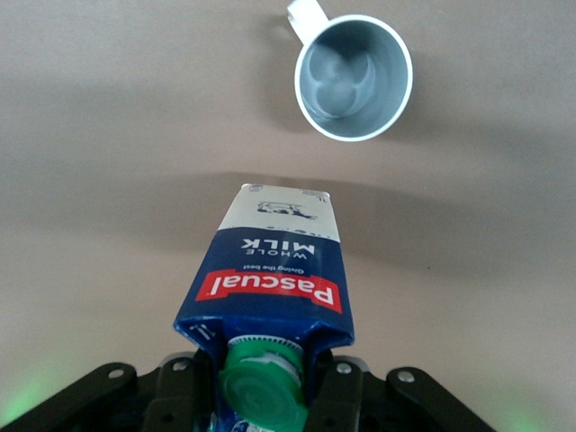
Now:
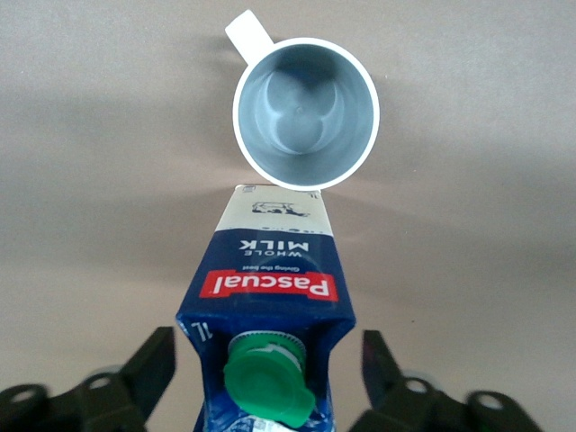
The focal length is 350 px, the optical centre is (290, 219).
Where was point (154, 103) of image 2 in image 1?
[212, 73]
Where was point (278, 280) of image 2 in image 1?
moved
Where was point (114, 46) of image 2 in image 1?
[180, 23]
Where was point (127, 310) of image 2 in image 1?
[181, 257]
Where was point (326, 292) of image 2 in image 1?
moved
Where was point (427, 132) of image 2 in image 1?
[445, 98]
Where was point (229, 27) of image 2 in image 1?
[292, 6]
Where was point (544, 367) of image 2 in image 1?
[541, 309]
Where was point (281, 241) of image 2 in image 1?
moved
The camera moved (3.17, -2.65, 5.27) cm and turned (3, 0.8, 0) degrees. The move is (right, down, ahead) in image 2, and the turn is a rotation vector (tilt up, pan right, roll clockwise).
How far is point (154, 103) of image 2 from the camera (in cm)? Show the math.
Same point in image 1: (212, 73)
Lens distortion: small
Corrected for the turn = (212, 73) rotated by (-3, -0.8, 0) degrees = (208, 94)
Disparity in x = 208 - 154 = 54 px
Pixels from centre = 208 - 290 = -82 px
Depth = (focal length · move right - pixels from centre · move ahead) / disparity = (350 · 3.17 - (-82) · 5.27) / 54 = (1109.5 - (-432.14)) / 54 = 1541.64 / 54 = 28.5 cm
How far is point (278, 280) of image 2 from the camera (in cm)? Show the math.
Same point in image 1: it moved, so can't triangulate
Depth by eye ≈ 14.1 cm
